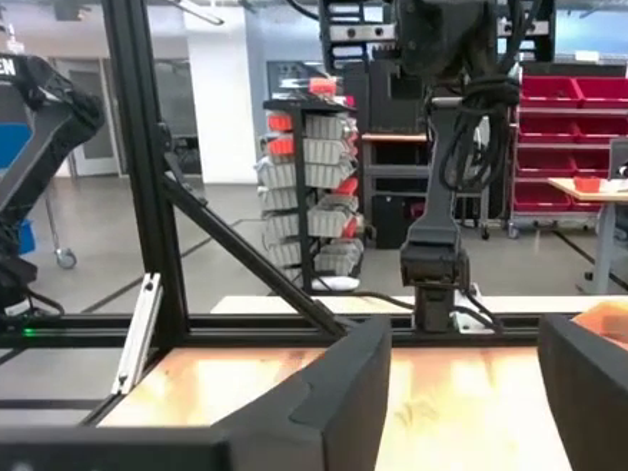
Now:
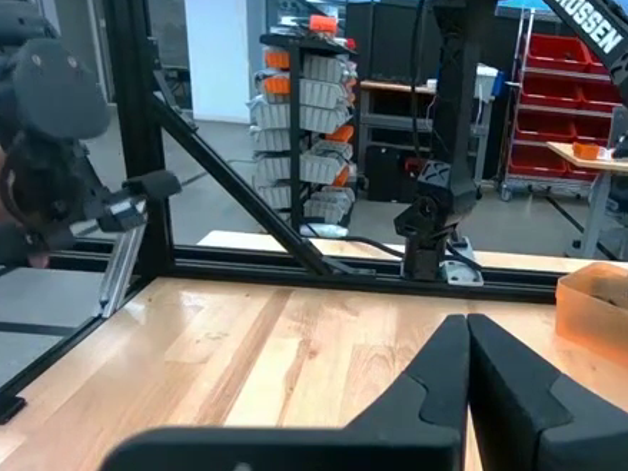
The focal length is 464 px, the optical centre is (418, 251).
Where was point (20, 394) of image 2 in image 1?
out of view
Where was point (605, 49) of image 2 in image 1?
moved
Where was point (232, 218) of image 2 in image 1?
[243, 279]
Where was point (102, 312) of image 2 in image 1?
[121, 389]
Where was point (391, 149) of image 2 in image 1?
[396, 197]
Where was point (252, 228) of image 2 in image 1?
[262, 290]
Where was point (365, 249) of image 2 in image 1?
[375, 304]
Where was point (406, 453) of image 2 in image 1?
on the gripper
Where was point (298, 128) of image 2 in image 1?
[304, 185]
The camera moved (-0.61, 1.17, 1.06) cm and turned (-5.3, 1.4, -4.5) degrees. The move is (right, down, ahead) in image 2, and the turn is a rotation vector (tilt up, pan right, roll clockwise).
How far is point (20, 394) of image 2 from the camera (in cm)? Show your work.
In image 1: out of view, so can't triangulate
Depth ≈ 39.2 cm
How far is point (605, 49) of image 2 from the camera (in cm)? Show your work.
In image 1: it moved, so can't triangulate
Depth ≈ 43.9 cm
